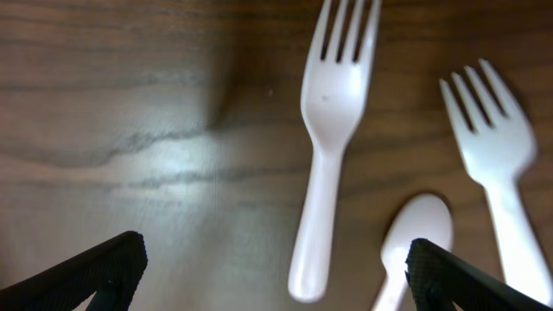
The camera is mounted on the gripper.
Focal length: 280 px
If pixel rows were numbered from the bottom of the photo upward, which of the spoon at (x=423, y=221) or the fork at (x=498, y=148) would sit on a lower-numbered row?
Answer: The spoon
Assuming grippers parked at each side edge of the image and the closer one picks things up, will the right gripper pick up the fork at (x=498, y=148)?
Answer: Yes
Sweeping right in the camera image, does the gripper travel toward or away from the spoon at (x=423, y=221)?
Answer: Toward
